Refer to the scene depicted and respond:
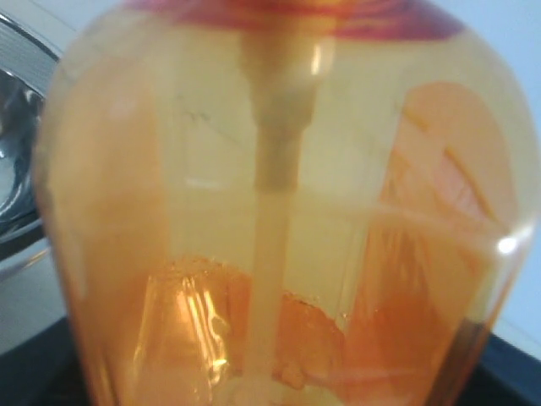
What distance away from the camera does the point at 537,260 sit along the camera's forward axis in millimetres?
456

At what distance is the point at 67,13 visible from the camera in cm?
43.0

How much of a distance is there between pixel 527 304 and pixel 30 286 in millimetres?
509

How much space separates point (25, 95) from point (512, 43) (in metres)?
0.373

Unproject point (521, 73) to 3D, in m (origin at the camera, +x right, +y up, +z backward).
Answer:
(0.221, 0.098, -0.368)

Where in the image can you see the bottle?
(278, 211)

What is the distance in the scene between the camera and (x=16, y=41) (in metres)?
0.247

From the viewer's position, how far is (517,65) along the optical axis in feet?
1.202

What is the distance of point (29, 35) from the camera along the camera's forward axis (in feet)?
0.825

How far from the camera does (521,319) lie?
495 millimetres

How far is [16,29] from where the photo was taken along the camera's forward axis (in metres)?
0.250

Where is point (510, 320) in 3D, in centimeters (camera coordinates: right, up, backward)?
(27.8, -15.6, -48.6)

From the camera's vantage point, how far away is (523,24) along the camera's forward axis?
1.155ft
